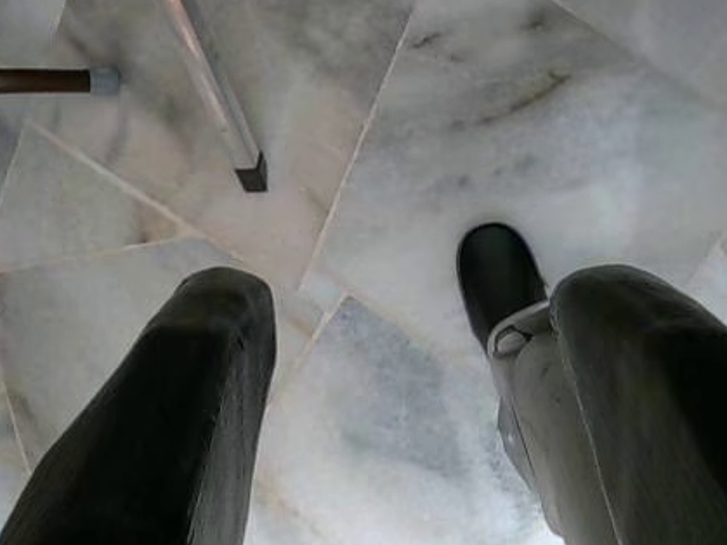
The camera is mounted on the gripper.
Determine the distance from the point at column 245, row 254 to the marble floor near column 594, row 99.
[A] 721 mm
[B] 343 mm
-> [B] 343 mm
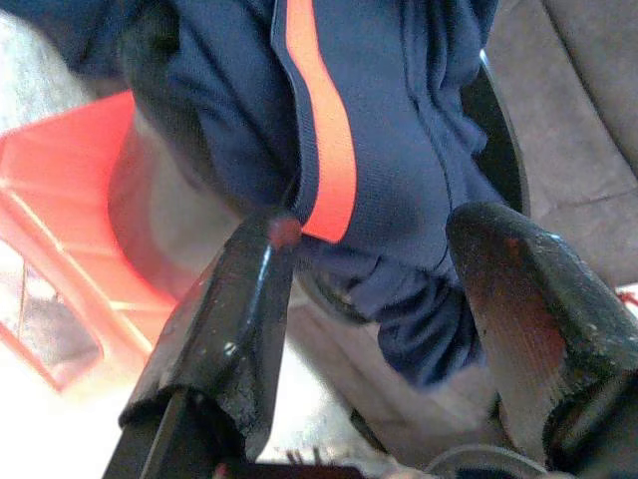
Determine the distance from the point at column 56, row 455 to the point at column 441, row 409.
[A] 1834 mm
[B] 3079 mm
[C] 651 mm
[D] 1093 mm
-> [C] 651 mm
